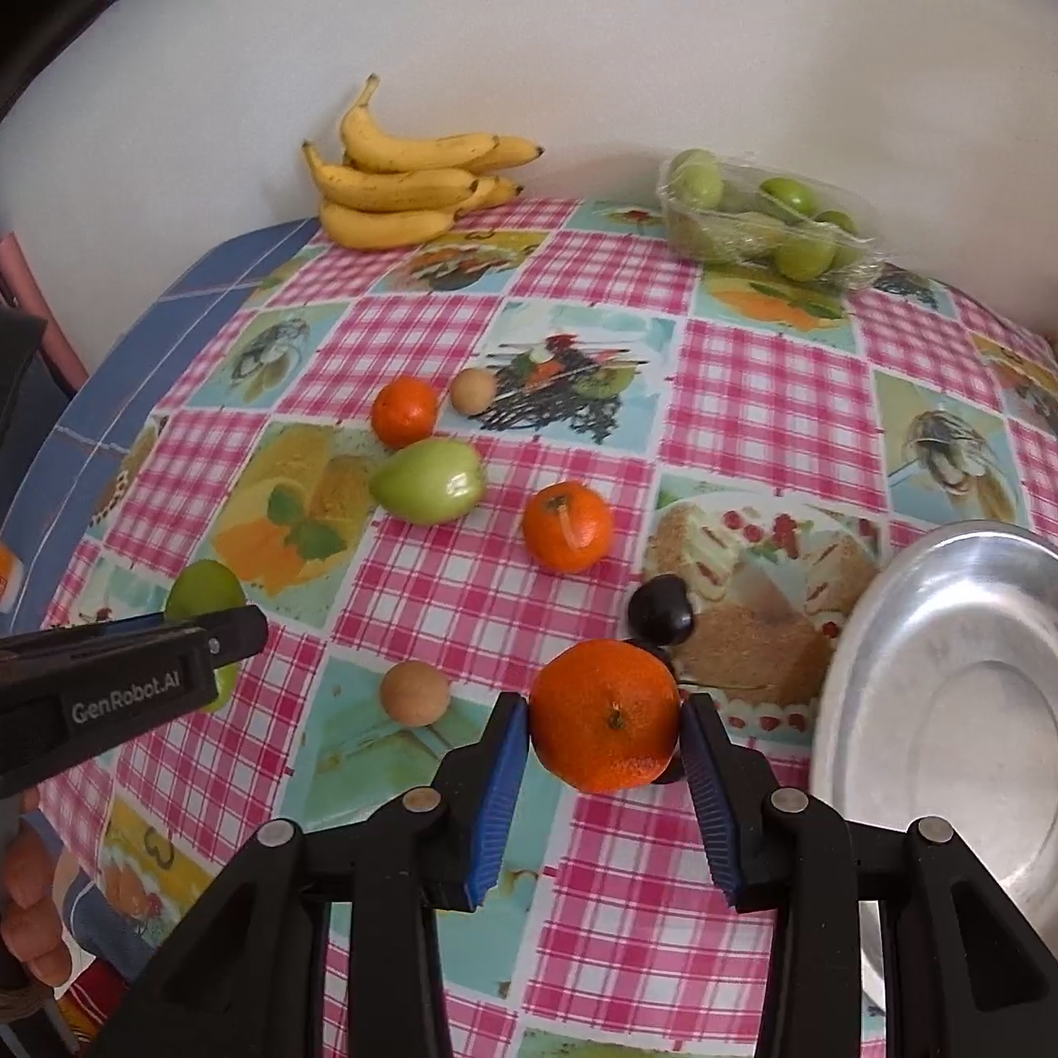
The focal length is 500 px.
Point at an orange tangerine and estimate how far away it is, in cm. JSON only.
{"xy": [604, 714], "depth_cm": 11.2}
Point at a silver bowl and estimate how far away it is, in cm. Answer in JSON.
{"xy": [988, 699], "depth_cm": 18.2}
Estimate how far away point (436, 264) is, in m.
0.33
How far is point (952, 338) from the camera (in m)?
0.31
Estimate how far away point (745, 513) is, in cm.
22.6
